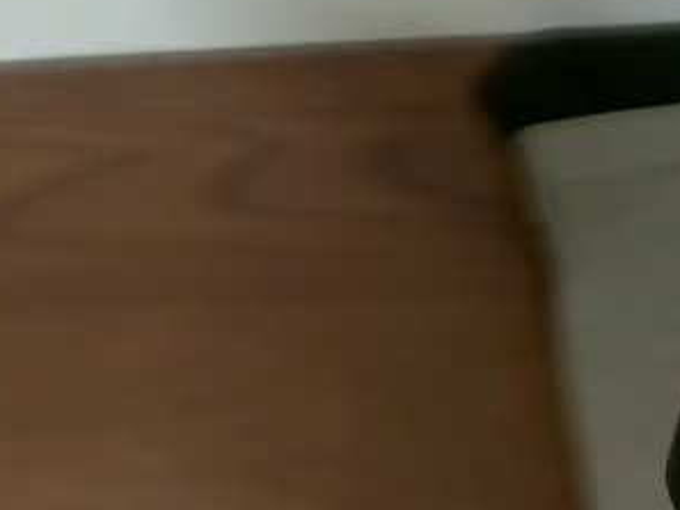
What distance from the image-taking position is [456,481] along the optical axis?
37.4cm

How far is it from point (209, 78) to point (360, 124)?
92 mm

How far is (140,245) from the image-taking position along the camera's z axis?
1.297ft

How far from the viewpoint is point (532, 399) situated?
38.7 centimetres

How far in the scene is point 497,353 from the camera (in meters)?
0.392

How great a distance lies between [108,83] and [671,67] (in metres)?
0.319

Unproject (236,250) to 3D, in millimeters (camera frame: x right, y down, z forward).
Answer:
(-56, -3, 398)

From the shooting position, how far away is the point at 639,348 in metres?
0.375

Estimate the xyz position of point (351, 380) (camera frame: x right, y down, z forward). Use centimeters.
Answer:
(0.5, 6.3, 38.3)

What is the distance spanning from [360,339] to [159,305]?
106mm

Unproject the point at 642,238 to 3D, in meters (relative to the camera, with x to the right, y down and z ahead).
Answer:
(0.152, -0.009, 0.383)

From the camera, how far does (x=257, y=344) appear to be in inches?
15.17

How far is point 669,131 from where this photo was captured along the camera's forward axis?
1.281ft

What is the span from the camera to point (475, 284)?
1.317 ft

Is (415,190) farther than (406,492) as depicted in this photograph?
Yes

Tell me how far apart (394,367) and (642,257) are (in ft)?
0.445

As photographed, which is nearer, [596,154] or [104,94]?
[596,154]

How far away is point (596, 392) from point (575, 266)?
2.40 inches

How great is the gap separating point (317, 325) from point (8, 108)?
0.711 feet

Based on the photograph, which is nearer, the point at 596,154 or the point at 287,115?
the point at 596,154

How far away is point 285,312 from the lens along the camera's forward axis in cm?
39.1
